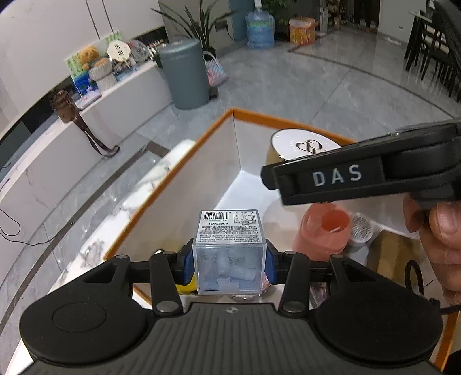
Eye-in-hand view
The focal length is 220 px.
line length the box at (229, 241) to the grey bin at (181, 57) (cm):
111.0
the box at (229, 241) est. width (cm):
4.2
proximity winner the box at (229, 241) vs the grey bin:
box
